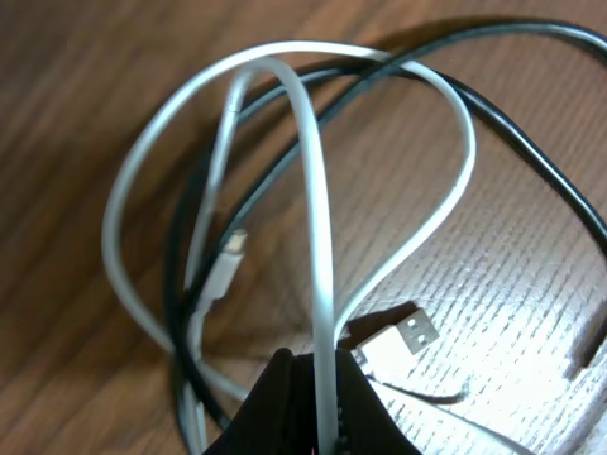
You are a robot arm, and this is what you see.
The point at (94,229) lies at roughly 5 inches from the camera.
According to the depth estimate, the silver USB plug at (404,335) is 5 inches from the camera.
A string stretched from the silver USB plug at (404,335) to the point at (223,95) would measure 4 inches.
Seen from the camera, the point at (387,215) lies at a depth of 5 inches.
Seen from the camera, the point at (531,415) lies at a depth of 6 inches.
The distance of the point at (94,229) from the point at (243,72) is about 3 inches.
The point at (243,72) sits 5 inches from the camera.
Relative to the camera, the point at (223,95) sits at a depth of 5 inches.
